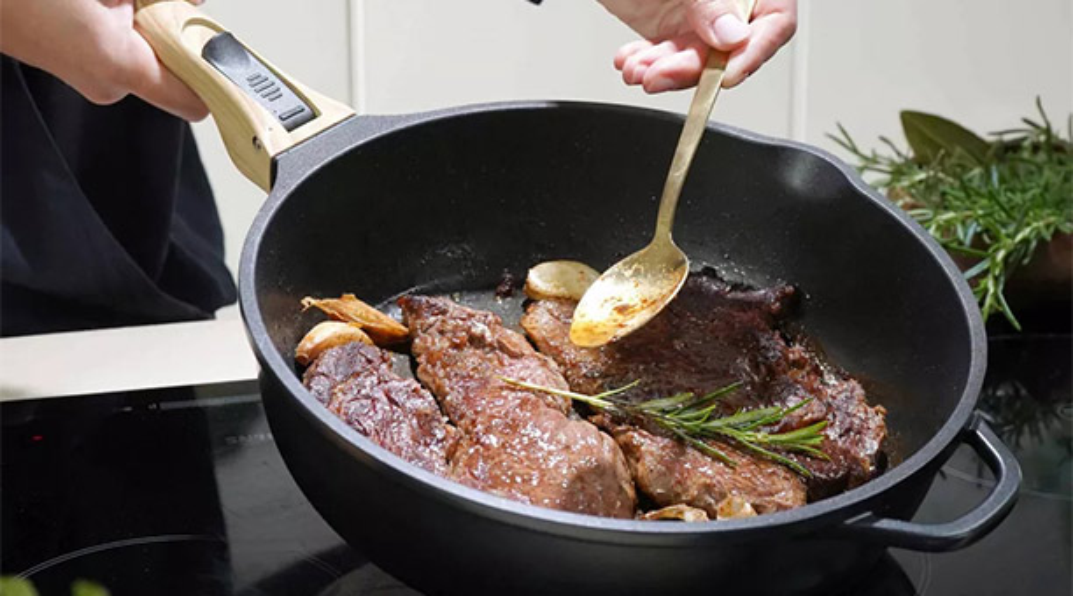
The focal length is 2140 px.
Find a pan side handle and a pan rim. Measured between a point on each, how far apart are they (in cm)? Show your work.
Pan side handle: at (966, 521), depth ≈ 76.0 cm
Pan rim: at (591, 521), depth ≈ 73.8 cm
Difference in the image plane ≈ 13.4 cm
Depth difference = 76.0 - 73.8 = 2.2 cm
Straight-line distance = √(difference in the image plane² + depth difference²) = √(13.4² + 2.2²) = 13.6 cm
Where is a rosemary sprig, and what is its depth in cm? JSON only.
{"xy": [707, 423], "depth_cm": 87.5}
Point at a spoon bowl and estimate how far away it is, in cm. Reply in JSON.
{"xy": [630, 293], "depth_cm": 93.6}
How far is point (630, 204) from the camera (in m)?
1.013
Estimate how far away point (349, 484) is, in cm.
78.4
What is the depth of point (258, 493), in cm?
93.4
